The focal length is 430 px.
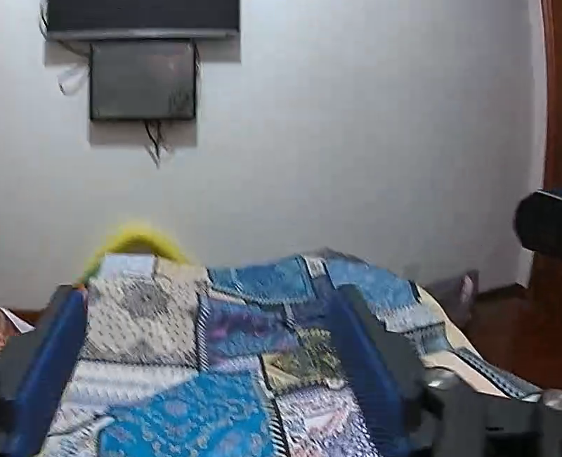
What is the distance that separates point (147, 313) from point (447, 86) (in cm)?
174.4

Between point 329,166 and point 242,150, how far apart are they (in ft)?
1.243

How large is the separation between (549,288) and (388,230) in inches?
42.03

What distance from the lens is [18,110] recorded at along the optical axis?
4.562 feet

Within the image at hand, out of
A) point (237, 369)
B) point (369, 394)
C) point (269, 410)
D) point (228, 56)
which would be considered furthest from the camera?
point (228, 56)

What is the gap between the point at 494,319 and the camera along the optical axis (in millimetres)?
2130

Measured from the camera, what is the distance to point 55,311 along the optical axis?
0.103 metres

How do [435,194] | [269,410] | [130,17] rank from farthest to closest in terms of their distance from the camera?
[435,194] > [130,17] > [269,410]

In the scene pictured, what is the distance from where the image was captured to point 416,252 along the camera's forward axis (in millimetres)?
2059

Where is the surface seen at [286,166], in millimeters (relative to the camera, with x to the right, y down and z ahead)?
(26, -253, 1756)

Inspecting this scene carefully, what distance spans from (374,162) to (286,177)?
0.413 meters

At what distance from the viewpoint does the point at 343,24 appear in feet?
5.517

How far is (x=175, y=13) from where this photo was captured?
4.624ft

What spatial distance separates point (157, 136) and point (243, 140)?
341 millimetres

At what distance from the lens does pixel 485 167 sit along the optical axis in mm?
2073

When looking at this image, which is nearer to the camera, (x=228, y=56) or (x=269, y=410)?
(x=269, y=410)

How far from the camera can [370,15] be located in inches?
67.24

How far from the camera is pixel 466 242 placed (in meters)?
2.152

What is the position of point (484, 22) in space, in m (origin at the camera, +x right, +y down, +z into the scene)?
(1.108, -1.015, 1.895)

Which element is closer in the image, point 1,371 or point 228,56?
point 1,371

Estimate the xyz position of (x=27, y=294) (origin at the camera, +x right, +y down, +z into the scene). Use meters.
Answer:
(-1.040, 0.304, 1.570)

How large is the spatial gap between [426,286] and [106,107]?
1637 millimetres

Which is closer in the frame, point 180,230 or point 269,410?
point 269,410
